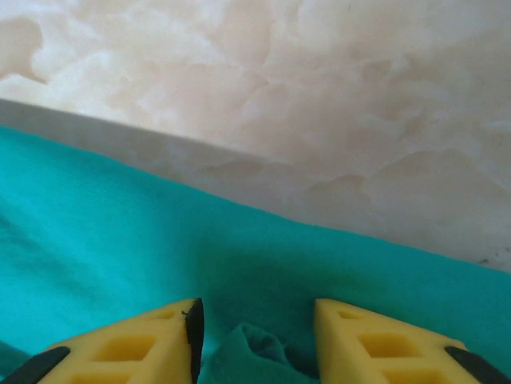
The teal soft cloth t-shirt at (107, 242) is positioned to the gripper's left.
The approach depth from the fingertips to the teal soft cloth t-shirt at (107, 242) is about 3 cm.
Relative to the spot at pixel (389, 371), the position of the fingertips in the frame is higher.
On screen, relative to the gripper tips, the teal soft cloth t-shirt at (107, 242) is higher.
